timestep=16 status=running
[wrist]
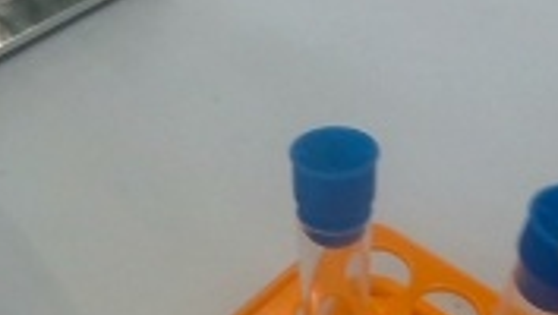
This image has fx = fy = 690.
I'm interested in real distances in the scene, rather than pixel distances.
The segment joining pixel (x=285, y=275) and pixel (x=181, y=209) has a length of 9.9 cm.
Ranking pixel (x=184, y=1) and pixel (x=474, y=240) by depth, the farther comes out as pixel (x=184, y=1).
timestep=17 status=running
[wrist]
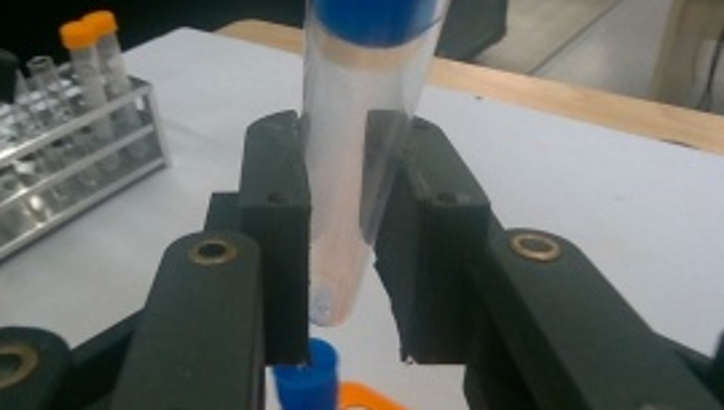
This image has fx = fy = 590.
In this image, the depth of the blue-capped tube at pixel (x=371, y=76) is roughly 7.0 cm.
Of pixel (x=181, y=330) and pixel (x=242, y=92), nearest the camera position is pixel (x=181, y=330).
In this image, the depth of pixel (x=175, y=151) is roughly 46.6 cm.
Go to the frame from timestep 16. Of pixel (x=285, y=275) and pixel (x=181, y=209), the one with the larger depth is pixel (x=181, y=209).
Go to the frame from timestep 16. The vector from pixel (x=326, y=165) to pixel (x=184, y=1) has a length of 31.3 cm.
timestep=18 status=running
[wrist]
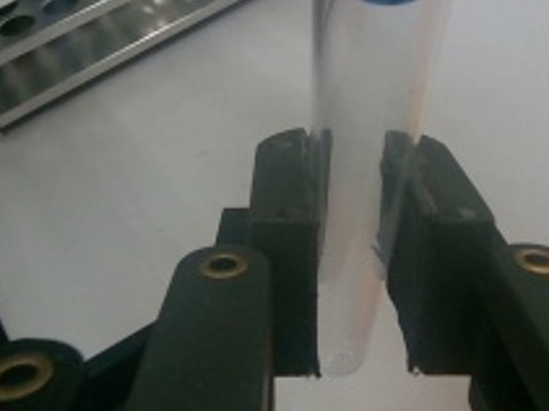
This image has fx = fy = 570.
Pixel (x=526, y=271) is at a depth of 7.1 cm.
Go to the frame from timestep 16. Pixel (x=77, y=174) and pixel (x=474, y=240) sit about 17.6 cm from each other.
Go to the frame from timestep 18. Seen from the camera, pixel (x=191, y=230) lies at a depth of 23.6 cm.
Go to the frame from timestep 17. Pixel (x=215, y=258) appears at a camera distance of 7.1 cm.
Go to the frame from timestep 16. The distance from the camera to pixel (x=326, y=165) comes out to 13.3 cm.
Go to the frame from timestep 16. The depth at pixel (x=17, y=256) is 28.1 cm.
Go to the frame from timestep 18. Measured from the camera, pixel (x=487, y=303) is 7.5 cm away.
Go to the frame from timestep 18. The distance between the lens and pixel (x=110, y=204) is 25.3 cm.
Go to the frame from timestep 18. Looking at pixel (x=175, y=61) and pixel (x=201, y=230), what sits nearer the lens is pixel (x=201, y=230).
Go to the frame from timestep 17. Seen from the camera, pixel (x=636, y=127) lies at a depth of 51.1 cm.
